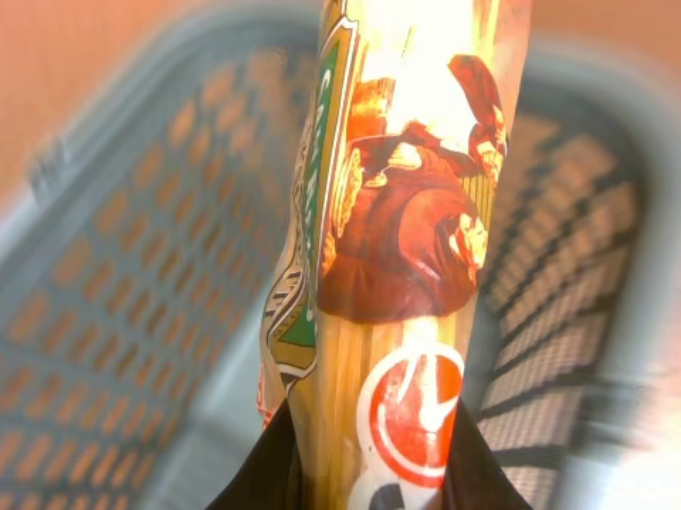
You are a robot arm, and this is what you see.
Query: Which sits further from the lens, the spot at (627, 87) or the spot at (365, 122)?
Result: the spot at (627, 87)
Query: Work out how far the spot at (542, 316) is from the camera's viewpoint.
Result: 28.7 centimeters
Query: Depth to the spot at (436, 248), please.
Result: 6.5 centimeters
Query: What is the distance between the spot at (142, 473) and the spot at (365, 122), measured point to point?
Result: 41.5 centimeters
Query: Tell me if the spot at (142, 473) is beyond 72 centimeters from the camera.
Result: no
